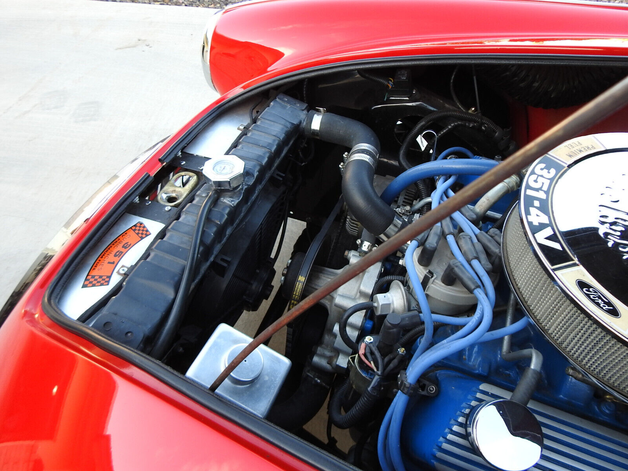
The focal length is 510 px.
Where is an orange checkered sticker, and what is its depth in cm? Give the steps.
Position in the image: (114, 256)
Endpoints: (85, 287), (143, 223)
Span in pixels = sqrt((143 - 85)^2 + (287 - 223)^2) = 86 px
Real span ≈ 12.3 cm
Depth = focal length * real span / span in pixels = 510 * 12.3 / 86 = 72.9 cm
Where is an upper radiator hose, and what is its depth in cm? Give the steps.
Position in the image: (357, 170)
Endpoints: (329, 114), (389, 237)
Span in pixels = sqrt((389 - 329)^2 + (237 - 114)^2) = 137 px
Real span ≈ 22.2 cm
Depth = focal length * real span / span in pixels = 510 * 22.2 / 137 = 82.6 cm
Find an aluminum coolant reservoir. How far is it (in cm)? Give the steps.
Position in the image: (247, 374)
Endpoints: (203, 349), (278, 391)
Span in pixels = sqrt((278 - 203)^2 + (391 - 349)^2) = 86 px
Real span ≈ 10.6 cm
Depth = focal length * real span / span in pixels = 510 * 10.6 / 86 = 62.9 cm
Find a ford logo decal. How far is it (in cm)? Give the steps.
Position in the image: (598, 298)
Endpoints: (576, 280), (620, 316)
Span in pixels = sqrt((620 - 576)^2 + (316 - 280)^2) = 57 px
Real span ≈ 6.1 cm
Depth = focal length * real span / span in pixels = 510 * 6.1 / 57 = 54.6 cm
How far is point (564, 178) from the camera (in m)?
0.65
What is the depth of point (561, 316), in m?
0.57
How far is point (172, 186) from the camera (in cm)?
81.9
